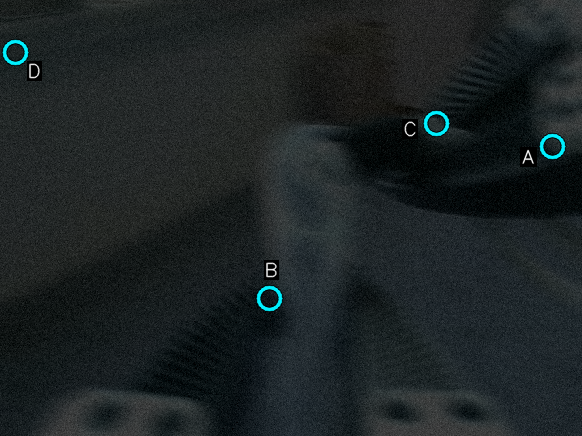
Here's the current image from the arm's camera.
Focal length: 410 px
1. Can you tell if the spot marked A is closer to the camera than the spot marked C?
Yes
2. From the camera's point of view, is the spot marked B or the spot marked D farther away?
spot marked D
